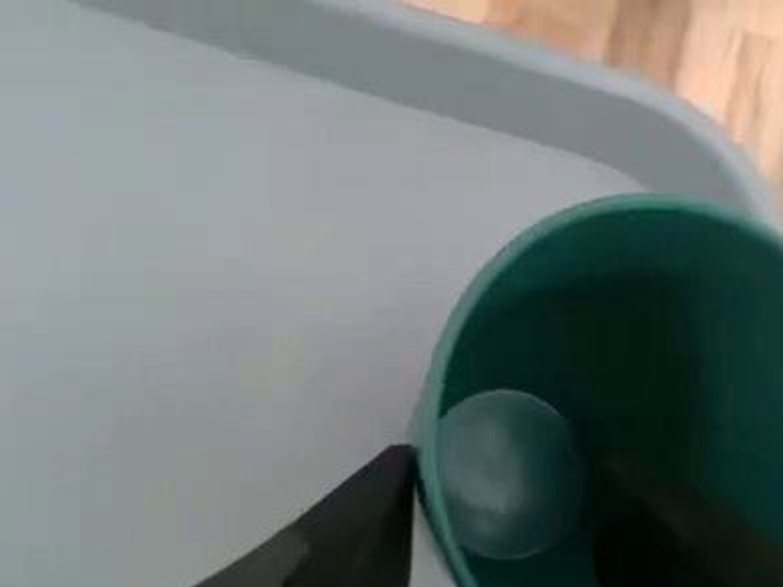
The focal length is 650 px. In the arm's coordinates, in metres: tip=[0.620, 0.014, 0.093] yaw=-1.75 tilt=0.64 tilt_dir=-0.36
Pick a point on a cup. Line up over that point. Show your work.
Cup: pixel (672, 442)
Where the gripper would land: (455, 494)
Gap right in the image ≈ 0.038 m
Gap up in the image ≈ 0.008 m
Image right, in the arm's axes = (cos(yaw), sin(yaw)) = (cos(-1.75), sin(-1.75)) = (-0.178, -0.984)
Image up, in the arm's axes = (-sin(yaw), cos(yaw)) = (0.984, -0.178)
Move = gap right × image right + gap up × image up = 0.038 × (-0.178, -0.984) + 0.008 × (0.984, -0.178) = (0.001, -0.039) m
New position = tip + move = (0.620, 0.014) + (0.001, -0.039) = (0.621, -0.025) m
Length of the move = √(0.001² + (-0.039)²) = 0.039 m
Lined up before the move (within 0.02 m)? 0.039 ≥ 0.02, so no
